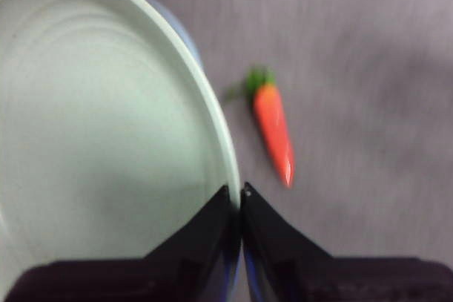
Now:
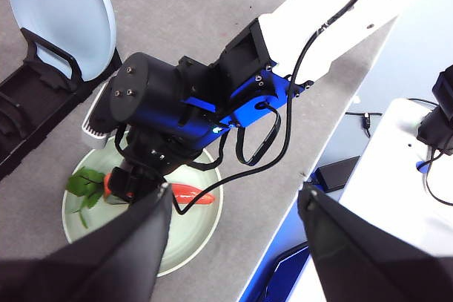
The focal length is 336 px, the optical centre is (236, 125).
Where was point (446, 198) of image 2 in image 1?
out of view
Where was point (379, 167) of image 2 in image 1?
out of view
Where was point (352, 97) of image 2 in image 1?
out of view
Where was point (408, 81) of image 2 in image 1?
out of view
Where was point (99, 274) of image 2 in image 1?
on the gripper
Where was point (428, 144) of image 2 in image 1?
out of view
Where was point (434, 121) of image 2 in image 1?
out of view
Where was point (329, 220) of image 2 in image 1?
on the gripper
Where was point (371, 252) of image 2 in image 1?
on the gripper
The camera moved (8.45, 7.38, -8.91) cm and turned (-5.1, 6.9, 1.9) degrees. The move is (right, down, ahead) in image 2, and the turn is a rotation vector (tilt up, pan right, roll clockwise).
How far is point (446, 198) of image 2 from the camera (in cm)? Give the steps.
Match in image 1: out of view, so can't triangulate
Depth ≈ 47.7 cm
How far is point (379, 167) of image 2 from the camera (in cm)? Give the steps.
Match in image 1: out of view, so can't triangulate
Depth ≈ 49.5 cm
